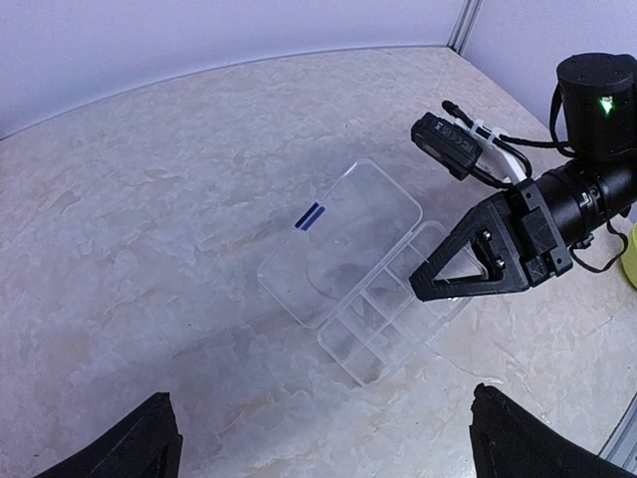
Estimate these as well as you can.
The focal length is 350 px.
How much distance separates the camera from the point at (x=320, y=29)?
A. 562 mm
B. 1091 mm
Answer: A
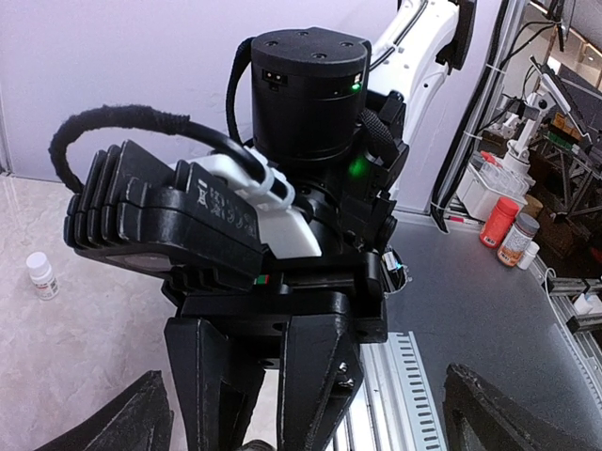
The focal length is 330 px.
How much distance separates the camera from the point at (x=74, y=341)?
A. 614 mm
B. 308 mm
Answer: B
